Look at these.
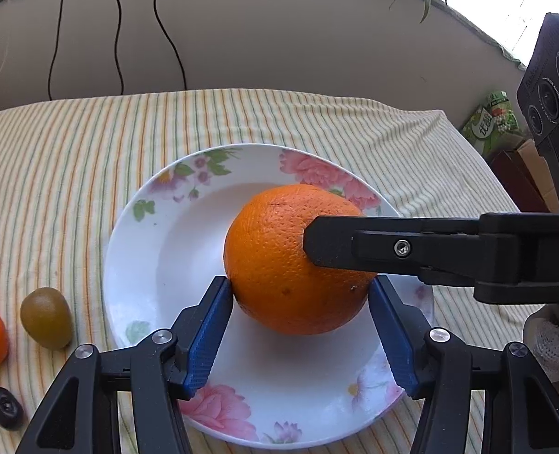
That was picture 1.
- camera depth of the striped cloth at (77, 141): 18.6 cm.
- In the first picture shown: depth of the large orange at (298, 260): 10.4 cm.
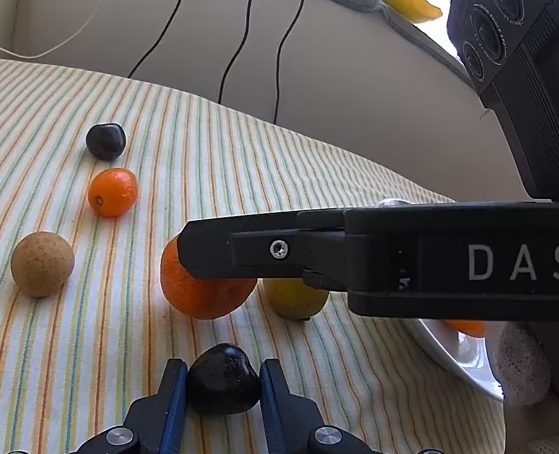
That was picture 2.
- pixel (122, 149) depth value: 19.7 cm.
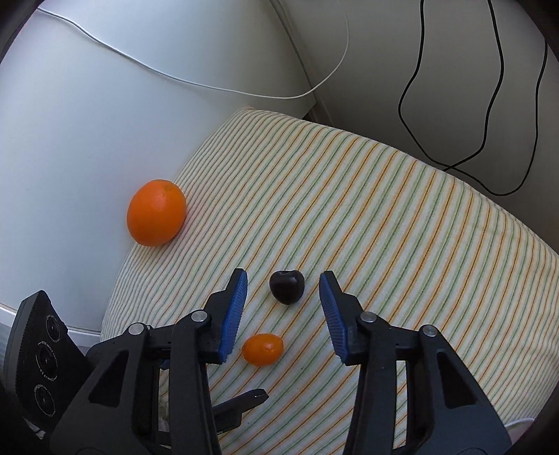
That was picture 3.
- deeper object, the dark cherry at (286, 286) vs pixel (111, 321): Pixel (111, 321).
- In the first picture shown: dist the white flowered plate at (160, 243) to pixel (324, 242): 9.2 cm.
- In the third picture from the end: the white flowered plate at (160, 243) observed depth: 14.3 cm.
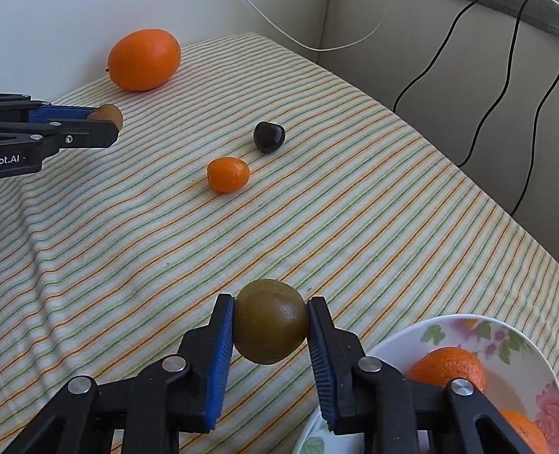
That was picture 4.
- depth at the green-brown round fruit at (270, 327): 11.0 cm.
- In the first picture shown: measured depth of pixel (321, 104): 29.8 cm.
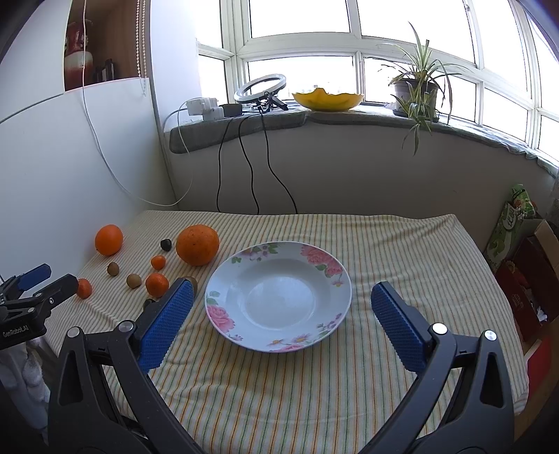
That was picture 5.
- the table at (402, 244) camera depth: 33.3 cm.
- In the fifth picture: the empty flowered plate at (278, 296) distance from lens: 27.1 cm.
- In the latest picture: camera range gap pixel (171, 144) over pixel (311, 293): 30.5 cm.
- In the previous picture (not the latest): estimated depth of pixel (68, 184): 19.9 cm.
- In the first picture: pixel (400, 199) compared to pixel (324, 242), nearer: Pixel (324, 242).
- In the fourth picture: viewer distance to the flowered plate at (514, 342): 13.3 cm.
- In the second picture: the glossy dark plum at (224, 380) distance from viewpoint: 10.4 cm.
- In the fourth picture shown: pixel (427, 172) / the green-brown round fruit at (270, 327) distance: 20.0 cm.
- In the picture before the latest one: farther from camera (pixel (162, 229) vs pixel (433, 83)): Pixel (433, 83).
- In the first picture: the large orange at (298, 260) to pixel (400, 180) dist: 20.1 cm.
